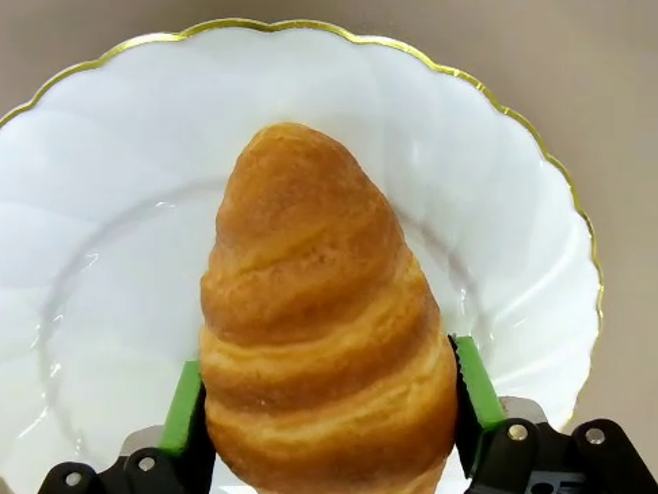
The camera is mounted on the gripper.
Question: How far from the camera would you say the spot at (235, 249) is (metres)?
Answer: That's 0.101 m.

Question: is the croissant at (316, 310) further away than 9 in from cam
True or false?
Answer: False

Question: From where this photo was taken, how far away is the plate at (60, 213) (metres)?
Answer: Looks like 0.113 m.

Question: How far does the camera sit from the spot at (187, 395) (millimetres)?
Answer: 117 mm from the camera.

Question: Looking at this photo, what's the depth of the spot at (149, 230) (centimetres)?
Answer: Somewhere near 12.0 cm.

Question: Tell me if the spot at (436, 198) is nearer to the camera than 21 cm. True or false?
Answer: True

